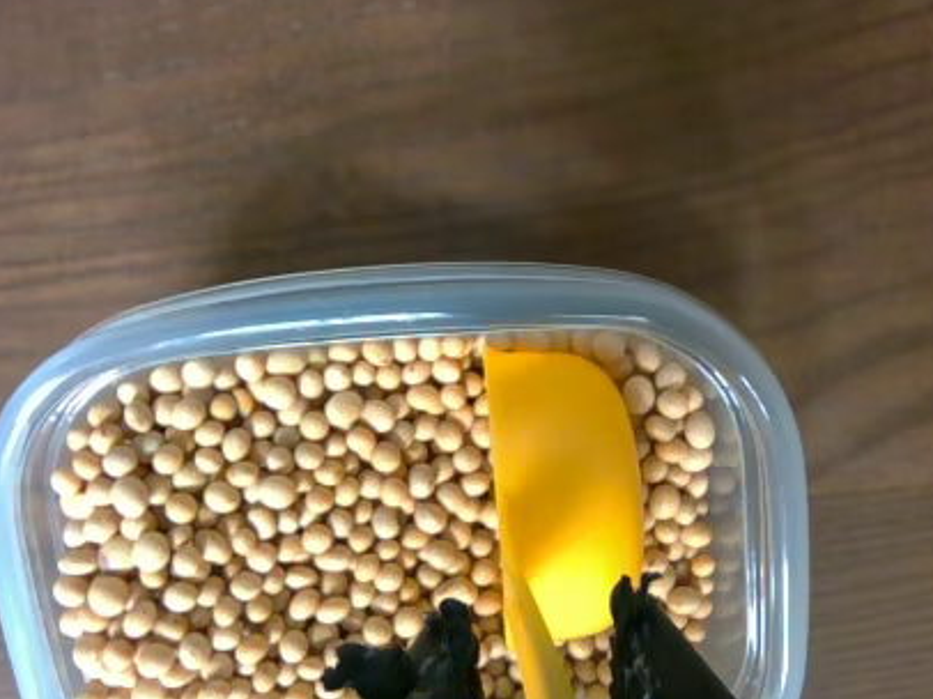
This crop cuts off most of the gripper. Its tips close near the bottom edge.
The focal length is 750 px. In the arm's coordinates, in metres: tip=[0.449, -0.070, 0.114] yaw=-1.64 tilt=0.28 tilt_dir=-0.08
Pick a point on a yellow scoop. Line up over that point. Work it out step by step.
Yellow scoop: at (561, 507)
Going straight down, the gripper lands at: (519, 537)
Offset right in the picture ≈ 0.008 m
Offset up in the picture ≈ 0.007 m
Picture right, in the arm's axes = (cos(yaw), sin(yaw)) = (cos(-1.64), sin(-1.64)) = (-0.069, -0.998)
Picture up, in the arm's axes = (-sin(yaw), cos(yaw)) = (0.998, -0.069)
Move = offset right × picture right + offset up × picture up = 0.008 × (-0.069, -0.998) + 0.007 × (0.998, -0.069) = (0.006, -0.008) m
Target = tip + move = (0.449, -0.070) + (0.006, -0.008) = (0.455, -0.078) m
Distance to move = √(0.006² + (-0.008)²) = 0.010 m
Lined up to begin with (within 0.02 m)? 0.010 < 0.02, so yes
